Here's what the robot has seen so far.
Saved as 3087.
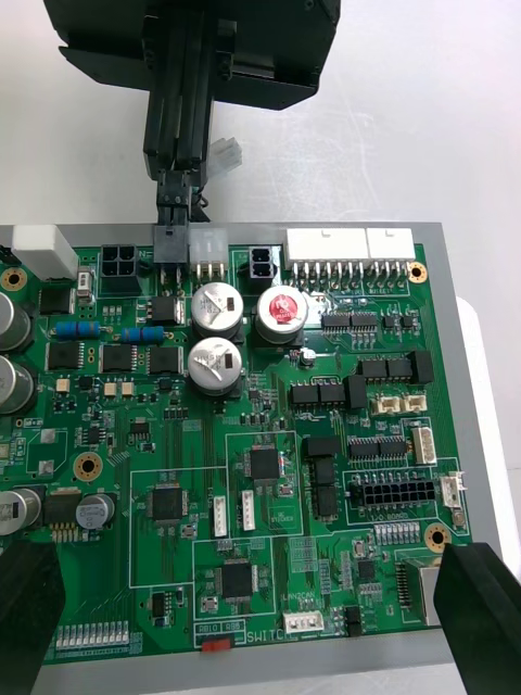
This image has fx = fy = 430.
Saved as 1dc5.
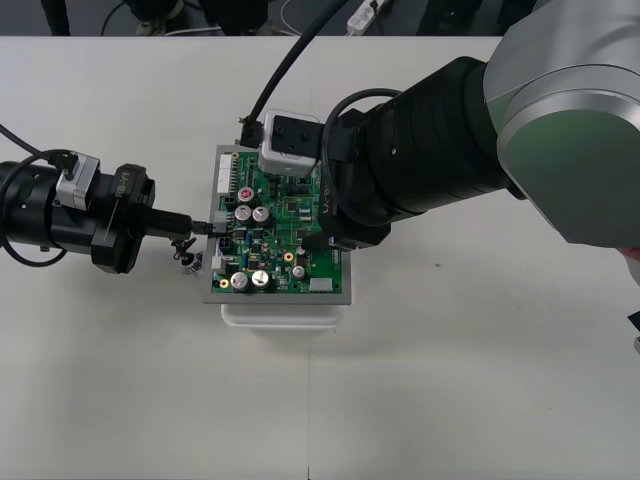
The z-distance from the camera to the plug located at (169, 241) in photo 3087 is 6.0 inches.
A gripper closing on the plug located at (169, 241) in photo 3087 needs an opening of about 0.5 inches.
